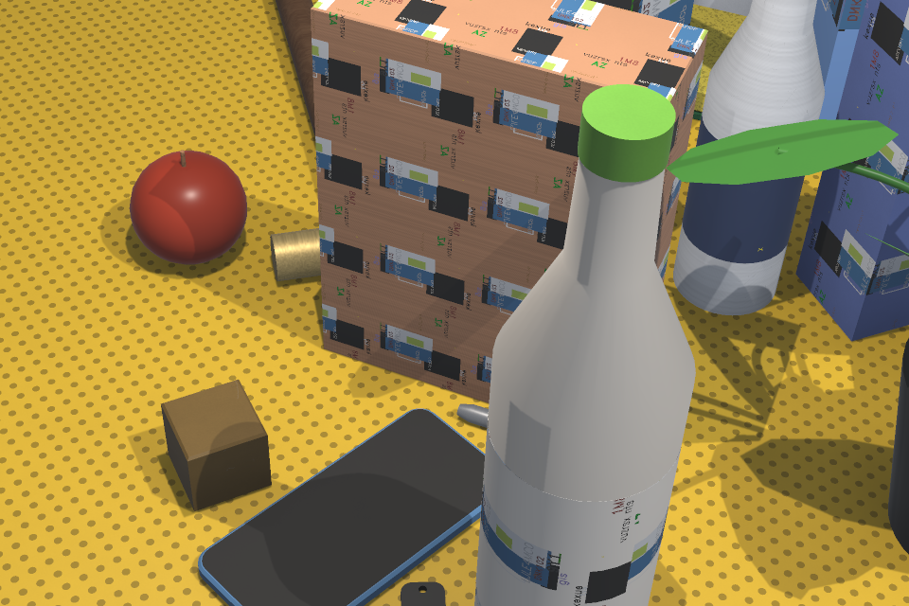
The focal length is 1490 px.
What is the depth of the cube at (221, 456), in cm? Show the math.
Actual size: about 5.5 cm
Edges: (199, 391), (235, 496)
Size in the image = sqrt((235 - 199)^2 + (496 - 391)^2) = 111 px
Depth = focal length * actual size / size in the image = 1490 * 5.5 / 111 = 73.8 cm
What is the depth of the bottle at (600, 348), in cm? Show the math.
Actual size: about 7.3 cm
Edges: (495, 340), (692, 355)
Size in the image = sqrt((692 - 495)^2 + (355 - 340)^2) = 198 px
Depth = focal length * actual size / size in the image = 1490 * 7.3 / 198 = 54.9 cm
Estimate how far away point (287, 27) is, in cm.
100.8
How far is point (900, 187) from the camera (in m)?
0.61
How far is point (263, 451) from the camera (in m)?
0.72
